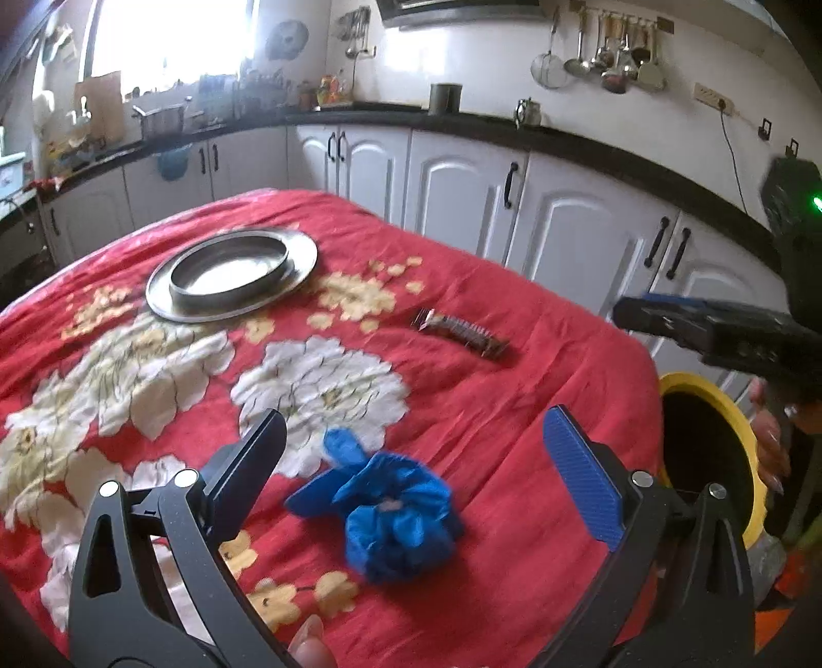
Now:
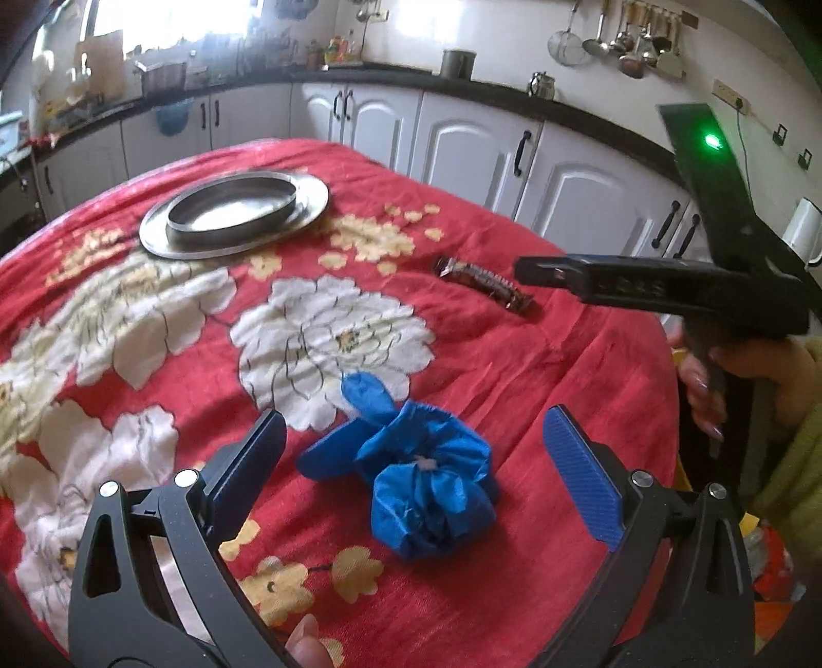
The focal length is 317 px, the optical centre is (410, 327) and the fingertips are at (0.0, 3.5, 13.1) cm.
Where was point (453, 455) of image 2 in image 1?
[416, 497]
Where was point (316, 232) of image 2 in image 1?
[305, 291]
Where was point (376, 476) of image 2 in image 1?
[348, 515]
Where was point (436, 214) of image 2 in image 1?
[418, 266]
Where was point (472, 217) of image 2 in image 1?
[453, 265]
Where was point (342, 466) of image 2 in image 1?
[323, 507]
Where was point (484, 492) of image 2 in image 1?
[445, 529]
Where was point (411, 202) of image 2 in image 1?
[395, 255]
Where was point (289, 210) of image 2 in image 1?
[280, 271]
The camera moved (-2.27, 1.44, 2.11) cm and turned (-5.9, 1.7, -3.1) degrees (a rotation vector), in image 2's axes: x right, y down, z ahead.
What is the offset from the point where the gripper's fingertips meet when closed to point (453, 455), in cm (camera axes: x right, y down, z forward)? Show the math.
In image 1: (416, 497)
Lens distortion: too large to triangulate
Depth ≈ 12.5 cm
Right of the camera ≈ 1.8 cm
Down from the camera ≈ 5.4 cm
Offset = (right, down, depth) − fingertips = (1.8, 5.4, 12.5) − (0.0, 3.5, 13.1) = (1.8, 1.9, -0.6) cm
Is that point where the fingertips would close? maybe
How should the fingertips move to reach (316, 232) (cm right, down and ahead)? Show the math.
In image 1: (305, 291)
Lens distortion: too large to triangulate
Depth ≈ 25.3 cm
Right of the camera ≈ -8.0 cm
Down from the camera ≈ -8.1 cm
Offset = (right, down, depth) − fingertips = (-8.0, -8.1, 25.3) − (0.0, 3.5, 13.1) = (-8.0, -11.6, 12.2) cm
Is that point where the fingertips would close? no
